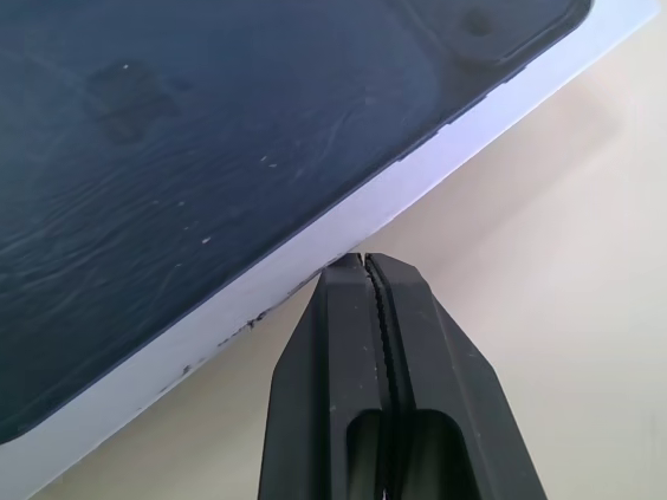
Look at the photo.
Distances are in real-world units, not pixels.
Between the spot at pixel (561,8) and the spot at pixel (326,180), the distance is 6.4 cm.
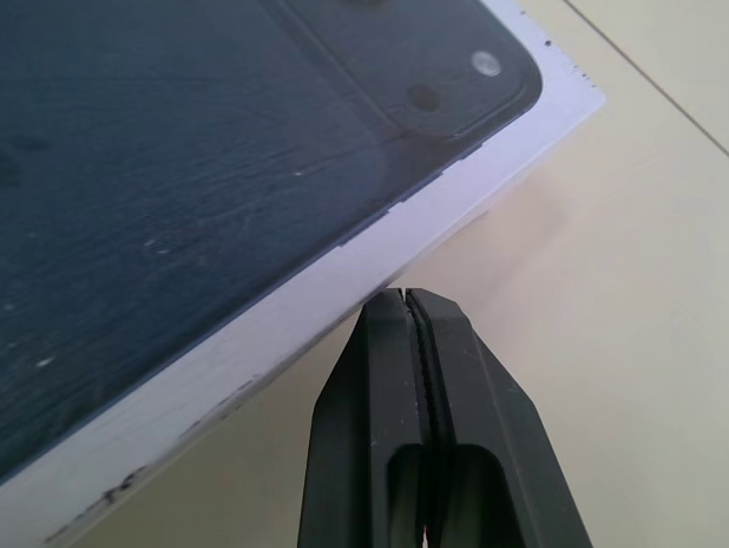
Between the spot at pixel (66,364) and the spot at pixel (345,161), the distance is 5.8 cm.
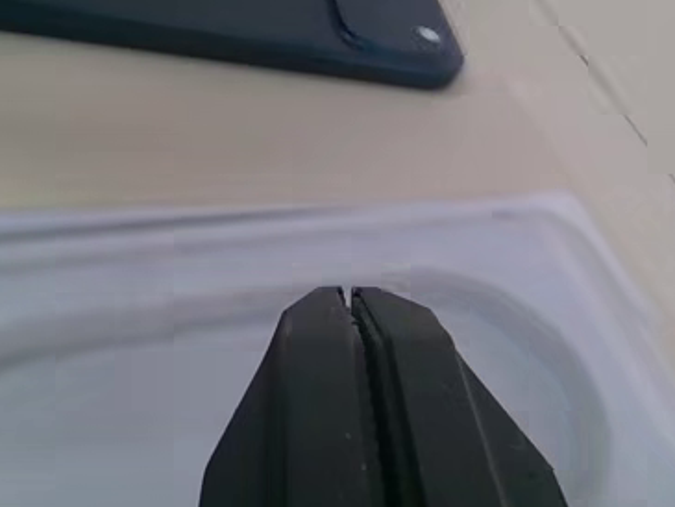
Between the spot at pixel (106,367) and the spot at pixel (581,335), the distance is 11.2 cm.
